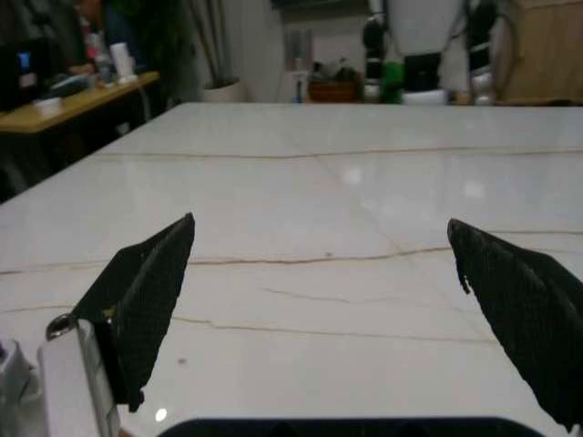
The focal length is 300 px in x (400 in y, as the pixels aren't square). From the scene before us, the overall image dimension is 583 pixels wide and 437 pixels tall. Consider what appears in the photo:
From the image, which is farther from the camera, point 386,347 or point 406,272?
point 406,272

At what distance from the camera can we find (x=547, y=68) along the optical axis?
5.528ft

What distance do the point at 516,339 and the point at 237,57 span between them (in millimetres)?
3037

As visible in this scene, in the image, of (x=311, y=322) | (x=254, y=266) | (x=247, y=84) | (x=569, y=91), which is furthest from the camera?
(x=247, y=84)

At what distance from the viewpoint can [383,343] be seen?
1.020 feet

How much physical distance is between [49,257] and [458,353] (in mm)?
630

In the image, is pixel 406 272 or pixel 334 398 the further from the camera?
pixel 406 272

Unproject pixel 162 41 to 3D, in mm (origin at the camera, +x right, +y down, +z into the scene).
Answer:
(-1199, -1260, 2801)

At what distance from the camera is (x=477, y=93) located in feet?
2.830

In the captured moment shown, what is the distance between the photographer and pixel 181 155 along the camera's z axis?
2.527ft

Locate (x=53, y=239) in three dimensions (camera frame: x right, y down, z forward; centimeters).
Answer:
(-44.4, 3.3, 55.1)

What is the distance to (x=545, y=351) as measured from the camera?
7.6 cm

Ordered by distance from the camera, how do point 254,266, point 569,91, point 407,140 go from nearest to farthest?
point 254,266, point 407,140, point 569,91

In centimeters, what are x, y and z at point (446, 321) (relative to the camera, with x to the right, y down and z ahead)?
(17.4, 8.6, 31.9)

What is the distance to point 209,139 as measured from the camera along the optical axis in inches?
32.54

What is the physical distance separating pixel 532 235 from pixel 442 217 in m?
0.112

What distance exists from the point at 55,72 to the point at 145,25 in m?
0.888

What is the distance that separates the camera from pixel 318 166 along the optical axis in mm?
624

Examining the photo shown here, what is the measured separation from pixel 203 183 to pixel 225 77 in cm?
239.4

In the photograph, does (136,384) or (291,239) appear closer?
(136,384)

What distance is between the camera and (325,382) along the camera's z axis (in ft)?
0.948

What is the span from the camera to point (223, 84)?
9.043ft

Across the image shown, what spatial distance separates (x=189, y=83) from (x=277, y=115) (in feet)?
8.732
